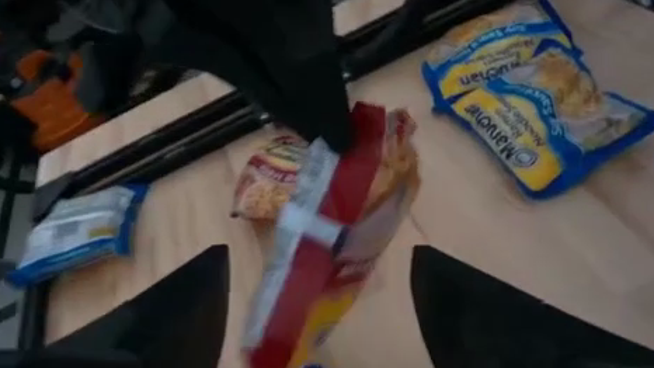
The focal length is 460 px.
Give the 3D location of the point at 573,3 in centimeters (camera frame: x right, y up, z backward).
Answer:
(28.7, 21.1, -55.7)

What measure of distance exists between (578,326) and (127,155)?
0.600 m

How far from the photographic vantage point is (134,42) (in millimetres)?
169

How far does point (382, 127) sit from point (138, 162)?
1.588ft

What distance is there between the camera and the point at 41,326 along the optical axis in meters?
0.451

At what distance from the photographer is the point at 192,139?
57.1 cm

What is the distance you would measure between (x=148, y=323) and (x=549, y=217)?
385 mm

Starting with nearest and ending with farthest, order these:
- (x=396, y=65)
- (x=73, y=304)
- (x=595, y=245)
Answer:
(x=595, y=245) → (x=73, y=304) → (x=396, y=65)

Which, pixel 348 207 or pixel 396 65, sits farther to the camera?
pixel 396 65

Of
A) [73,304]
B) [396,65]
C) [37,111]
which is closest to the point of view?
[73,304]

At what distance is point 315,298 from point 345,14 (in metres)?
0.589

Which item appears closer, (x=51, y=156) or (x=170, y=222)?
(x=170, y=222)

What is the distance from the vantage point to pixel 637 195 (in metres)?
0.381

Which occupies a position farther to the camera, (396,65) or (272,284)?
(396,65)

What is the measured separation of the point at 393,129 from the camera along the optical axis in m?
0.173

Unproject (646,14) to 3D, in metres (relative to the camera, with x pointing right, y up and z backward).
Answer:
(0.337, 0.179, -0.511)

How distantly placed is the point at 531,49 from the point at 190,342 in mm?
490

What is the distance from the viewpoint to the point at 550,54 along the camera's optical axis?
454mm

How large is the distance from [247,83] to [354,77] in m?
0.420

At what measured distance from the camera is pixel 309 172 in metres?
0.172

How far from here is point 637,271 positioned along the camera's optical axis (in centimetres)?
34.3

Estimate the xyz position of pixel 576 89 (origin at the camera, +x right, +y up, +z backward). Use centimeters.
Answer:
(22.1, 8.5, -42.5)

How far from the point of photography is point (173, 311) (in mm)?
69
